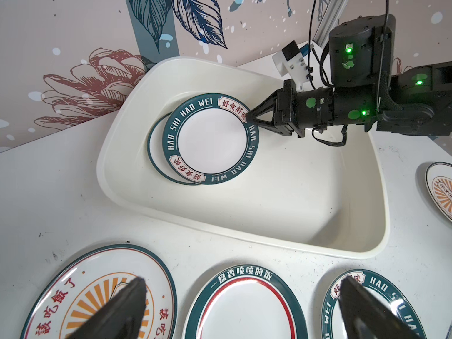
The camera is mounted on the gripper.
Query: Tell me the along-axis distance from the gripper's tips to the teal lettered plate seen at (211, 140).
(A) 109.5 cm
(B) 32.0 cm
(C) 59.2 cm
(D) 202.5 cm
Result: B
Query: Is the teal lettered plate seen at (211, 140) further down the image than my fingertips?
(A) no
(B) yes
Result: A
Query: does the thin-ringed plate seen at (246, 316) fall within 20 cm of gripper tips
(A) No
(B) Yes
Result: A
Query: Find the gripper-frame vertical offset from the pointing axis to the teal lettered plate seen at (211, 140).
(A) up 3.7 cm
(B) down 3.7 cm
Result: B
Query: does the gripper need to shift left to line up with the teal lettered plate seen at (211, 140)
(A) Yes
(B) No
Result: A
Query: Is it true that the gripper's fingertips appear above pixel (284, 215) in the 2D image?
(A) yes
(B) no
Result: B
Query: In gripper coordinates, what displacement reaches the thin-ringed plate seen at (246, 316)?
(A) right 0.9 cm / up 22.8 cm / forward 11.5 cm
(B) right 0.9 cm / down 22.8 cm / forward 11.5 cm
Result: B
